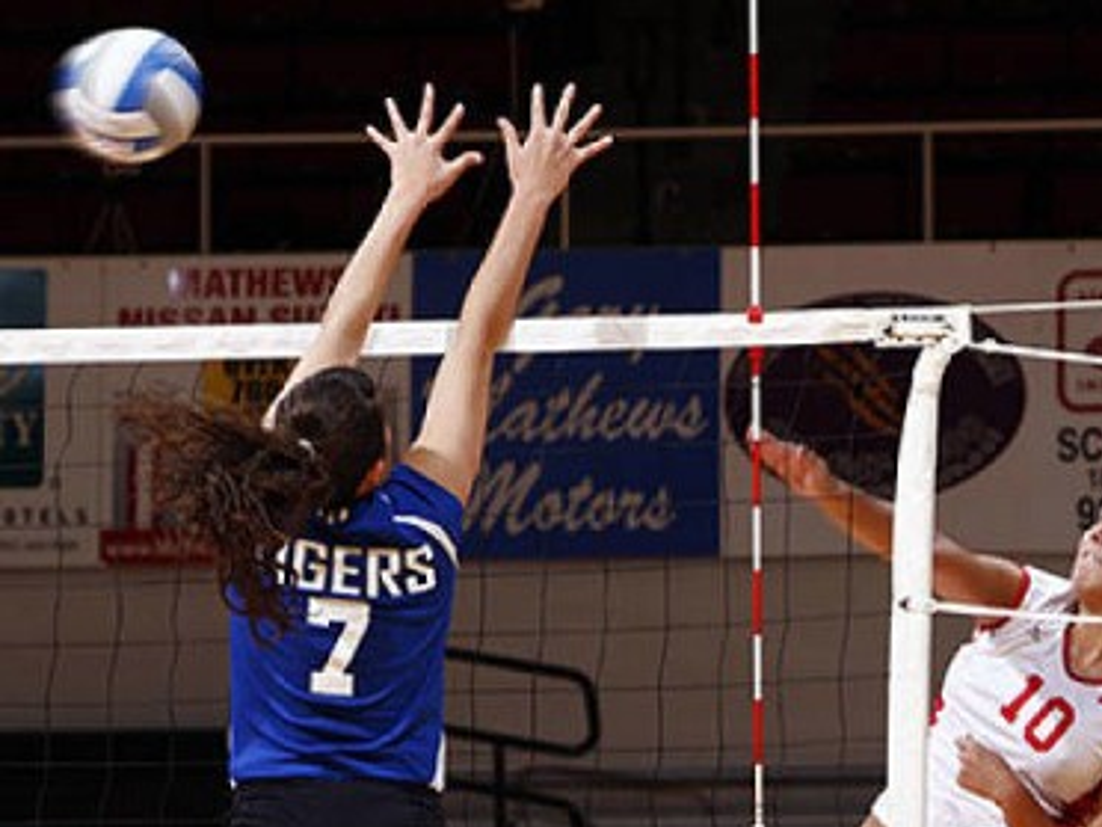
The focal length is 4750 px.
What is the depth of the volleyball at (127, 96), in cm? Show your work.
Edges: (50, 96), (202, 96)
Actual size ≈ 28.4 cm
Size in the image = 202 - 50 = 152 px
Distance = focal length * actual size / size in the image = 4750 * 28.4 / 152 = 887.5 cm
